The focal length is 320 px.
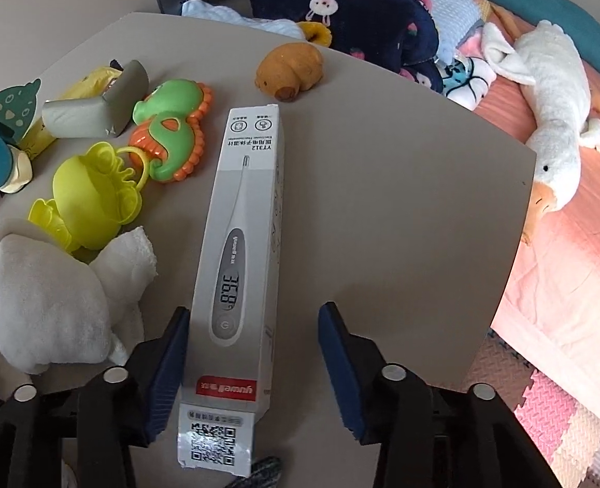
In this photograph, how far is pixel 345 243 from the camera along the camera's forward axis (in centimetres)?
14.7

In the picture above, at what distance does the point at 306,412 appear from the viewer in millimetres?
115

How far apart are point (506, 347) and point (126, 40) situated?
1151mm

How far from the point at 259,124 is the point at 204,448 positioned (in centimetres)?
14.2

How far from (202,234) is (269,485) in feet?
0.384

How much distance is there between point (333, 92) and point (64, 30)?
1.169ft

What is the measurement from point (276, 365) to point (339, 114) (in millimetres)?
148

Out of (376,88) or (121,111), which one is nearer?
(121,111)

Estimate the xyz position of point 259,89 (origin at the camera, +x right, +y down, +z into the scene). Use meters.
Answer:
(-0.025, -0.105, 0.198)

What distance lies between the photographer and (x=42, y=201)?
136mm

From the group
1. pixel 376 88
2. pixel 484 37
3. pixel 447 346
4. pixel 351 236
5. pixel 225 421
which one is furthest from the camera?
pixel 484 37

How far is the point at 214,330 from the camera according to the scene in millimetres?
105

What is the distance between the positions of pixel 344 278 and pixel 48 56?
0.426 metres

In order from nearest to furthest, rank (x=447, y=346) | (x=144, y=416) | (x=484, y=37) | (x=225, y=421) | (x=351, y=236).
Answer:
(x=144, y=416) → (x=225, y=421) → (x=447, y=346) → (x=351, y=236) → (x=484, y=37)

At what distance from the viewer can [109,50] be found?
0.255m

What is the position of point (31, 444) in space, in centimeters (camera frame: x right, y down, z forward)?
(-5.6, 4.6, 4.0)

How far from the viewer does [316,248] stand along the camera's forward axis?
0.146 m

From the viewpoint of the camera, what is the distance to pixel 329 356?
0.106m

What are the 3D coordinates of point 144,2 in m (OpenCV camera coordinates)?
(-0.208, -0.346, 0.316)

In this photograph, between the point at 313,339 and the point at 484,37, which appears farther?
the point at 484,37

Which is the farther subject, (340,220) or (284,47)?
(284,47)

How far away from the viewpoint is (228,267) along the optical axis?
0.115 metres

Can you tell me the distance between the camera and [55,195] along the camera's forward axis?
12.9 centimetres
